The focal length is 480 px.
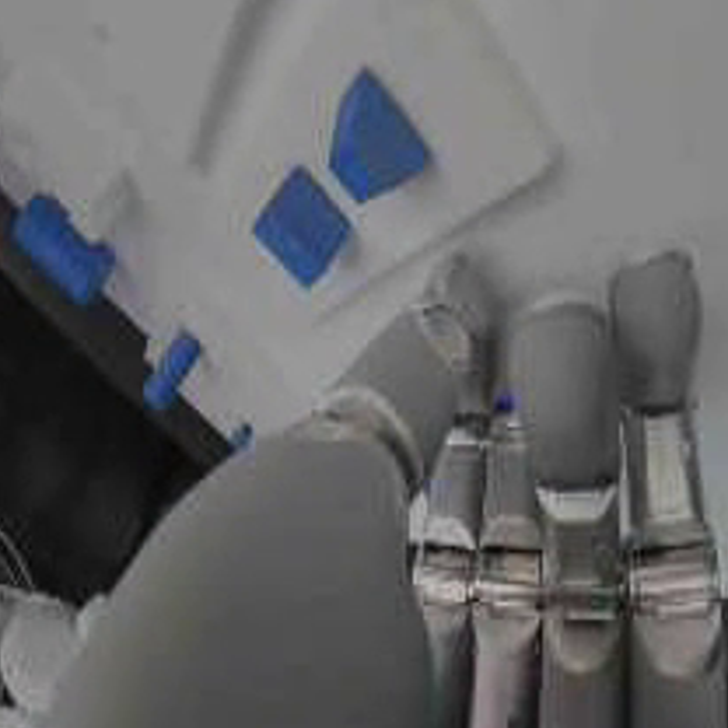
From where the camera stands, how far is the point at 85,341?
0.590 m

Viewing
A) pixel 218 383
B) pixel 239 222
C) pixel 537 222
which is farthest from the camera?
pixel 218 383

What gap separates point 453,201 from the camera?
0.358 feet

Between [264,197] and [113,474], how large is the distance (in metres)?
0.772

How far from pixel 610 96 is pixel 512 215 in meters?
0.035

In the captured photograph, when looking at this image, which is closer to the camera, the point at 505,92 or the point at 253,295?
the point at 505,92

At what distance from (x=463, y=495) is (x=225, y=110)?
0.381ft

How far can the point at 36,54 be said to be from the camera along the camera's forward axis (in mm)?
154

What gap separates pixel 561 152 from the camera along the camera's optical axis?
3.70 inches

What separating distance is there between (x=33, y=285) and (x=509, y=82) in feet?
2.125

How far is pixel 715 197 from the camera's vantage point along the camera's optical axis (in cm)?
7.8

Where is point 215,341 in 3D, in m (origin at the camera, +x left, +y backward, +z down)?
(0.080, -0.253, -0.011)

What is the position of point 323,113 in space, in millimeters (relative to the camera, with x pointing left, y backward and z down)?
(10, -112, -49)

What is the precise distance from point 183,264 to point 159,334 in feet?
0.376

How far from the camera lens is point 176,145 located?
0.505 feet

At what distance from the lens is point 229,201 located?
0.163 meters

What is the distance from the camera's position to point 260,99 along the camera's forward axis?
0.133 meters

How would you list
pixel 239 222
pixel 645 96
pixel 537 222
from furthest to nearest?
pixel 239 222
pixel 537 222
pixel 645 96

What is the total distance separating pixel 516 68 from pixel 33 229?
0.278 m

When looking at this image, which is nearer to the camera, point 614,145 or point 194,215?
point 614,145

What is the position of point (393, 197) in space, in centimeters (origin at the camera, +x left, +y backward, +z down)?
(-0.7, -11.8, -3.4)

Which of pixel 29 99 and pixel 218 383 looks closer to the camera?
pixel 29 99

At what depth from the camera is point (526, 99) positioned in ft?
0.293
